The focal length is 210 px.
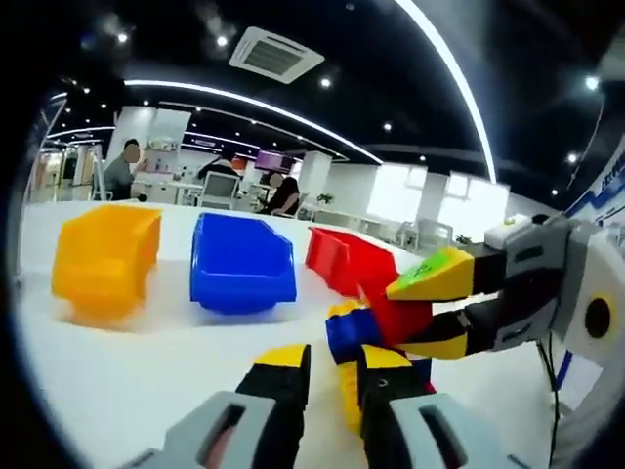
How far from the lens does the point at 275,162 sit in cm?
291.8

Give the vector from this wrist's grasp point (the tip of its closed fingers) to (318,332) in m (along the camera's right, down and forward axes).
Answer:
(-0.006, 0.037, 0.088)

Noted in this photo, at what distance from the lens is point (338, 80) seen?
86.15 inches

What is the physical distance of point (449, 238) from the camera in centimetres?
143.5

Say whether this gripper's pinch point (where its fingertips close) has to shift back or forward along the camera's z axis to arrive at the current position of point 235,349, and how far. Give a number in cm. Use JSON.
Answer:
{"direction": "forward", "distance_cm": 2.8}

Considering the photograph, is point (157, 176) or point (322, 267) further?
point (157, 176)

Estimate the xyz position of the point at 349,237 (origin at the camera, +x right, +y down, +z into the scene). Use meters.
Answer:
(0.049, -0.032, 0.455)

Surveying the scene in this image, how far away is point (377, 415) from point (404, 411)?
13 mm

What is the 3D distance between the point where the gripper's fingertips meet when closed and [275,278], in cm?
10.6

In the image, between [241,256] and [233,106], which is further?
[233,106]

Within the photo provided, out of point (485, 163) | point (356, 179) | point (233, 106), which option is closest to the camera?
point (485, 163)

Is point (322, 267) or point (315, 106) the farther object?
point (315, 106)

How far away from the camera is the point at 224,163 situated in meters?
2.157

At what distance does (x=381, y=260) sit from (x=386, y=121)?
380.6 cm

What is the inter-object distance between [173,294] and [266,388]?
0.648 feet

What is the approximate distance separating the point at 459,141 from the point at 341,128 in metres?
2.483

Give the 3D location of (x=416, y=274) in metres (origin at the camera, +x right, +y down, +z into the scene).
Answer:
(0.047, 0.011, 0.100)

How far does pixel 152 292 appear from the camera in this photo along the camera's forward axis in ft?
0.563

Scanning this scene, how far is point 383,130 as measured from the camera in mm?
3511

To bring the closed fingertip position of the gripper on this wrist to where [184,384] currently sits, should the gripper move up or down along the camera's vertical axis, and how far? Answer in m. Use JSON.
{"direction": "down", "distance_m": 0.042}

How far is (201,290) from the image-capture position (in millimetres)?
164

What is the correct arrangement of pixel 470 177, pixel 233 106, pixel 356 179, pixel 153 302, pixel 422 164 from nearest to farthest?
pixel 153 302
pixel 233 106
pixel 470 177
pixel 422 164
pixel 356 179

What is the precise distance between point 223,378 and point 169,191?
3.080 meters

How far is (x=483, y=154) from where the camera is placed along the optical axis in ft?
8.979

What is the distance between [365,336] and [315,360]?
0.083 metres

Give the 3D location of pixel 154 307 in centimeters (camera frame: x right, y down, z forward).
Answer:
(-17.9, 5.7, 15.3)

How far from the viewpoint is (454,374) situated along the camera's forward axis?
0.558 feet
